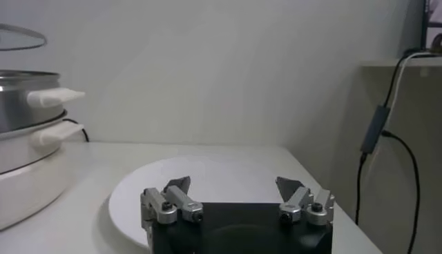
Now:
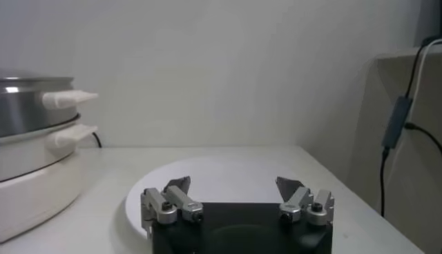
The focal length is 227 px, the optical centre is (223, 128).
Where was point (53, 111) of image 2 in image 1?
[38, 109]
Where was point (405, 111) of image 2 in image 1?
[382, 119]
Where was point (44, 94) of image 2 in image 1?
[29, 93]
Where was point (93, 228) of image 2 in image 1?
[76, 225]
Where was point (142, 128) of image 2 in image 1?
[130, 124]
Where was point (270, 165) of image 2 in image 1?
[253, 167]
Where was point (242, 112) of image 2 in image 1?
[229, 113]
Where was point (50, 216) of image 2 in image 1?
[33, 212]
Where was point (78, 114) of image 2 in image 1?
[64, 111]
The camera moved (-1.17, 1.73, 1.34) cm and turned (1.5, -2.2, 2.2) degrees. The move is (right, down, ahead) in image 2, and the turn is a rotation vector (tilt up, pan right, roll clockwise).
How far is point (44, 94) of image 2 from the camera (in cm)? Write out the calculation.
Match in image 1: (29, 93)
Lens distortion: small
With the camera's turn undone = (29, 93) rotated by (-1.5, 2.2, -2.2) degrees = (43, 107)
Shift in y = 107 - 94 = 13 px
Pixels from centre = 107 - 128 = -21 px
Depth = (focal length * move down - pixels from centre * move ahead) / shift = (227 * 1.73 - (-21) * 1.34) / 13 = (392.71 - (-28.14)) / 13 = 420.85 / 13 = 32.4 cm
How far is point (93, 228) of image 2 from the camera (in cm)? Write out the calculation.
Match in image 1: (76, 225)
Lens distortion: small
With the camera's turn undone = (76, 225) rotated by (-1.5, 2.2, -2.2) degrees = (90, 235)
Shift in y = 235 - 228 = 7 px, too small to triangulate
Depth: about 34.2 cm
